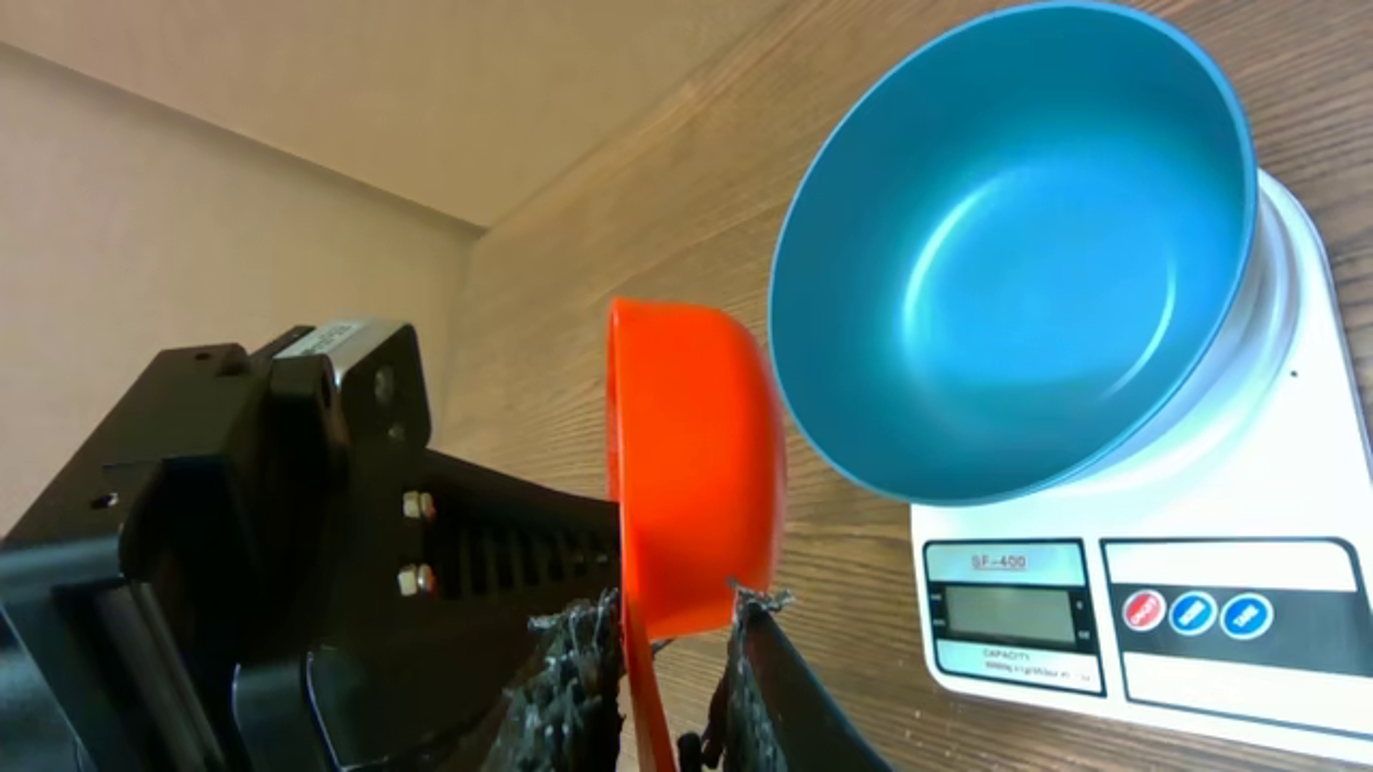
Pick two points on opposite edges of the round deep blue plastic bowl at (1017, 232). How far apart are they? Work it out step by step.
True size ≈ 15.3 cm
Opposite edges: (860, 100), (1163, 404)
Size in pixels = √((1163 - 860)² + (404 - 100)²) = 429 px
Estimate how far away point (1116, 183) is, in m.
0.250
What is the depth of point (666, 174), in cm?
57.6
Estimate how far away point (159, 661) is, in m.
0.086
